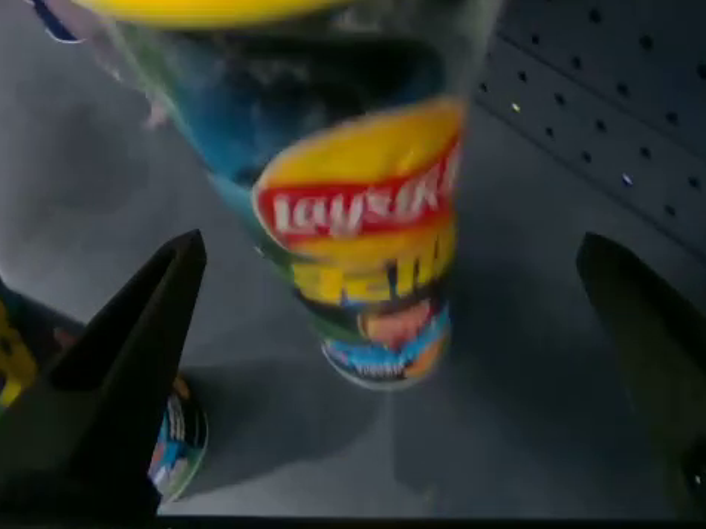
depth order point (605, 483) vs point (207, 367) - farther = Point (207, 367)
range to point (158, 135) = 12.6 in
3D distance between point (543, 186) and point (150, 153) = 9.5 in
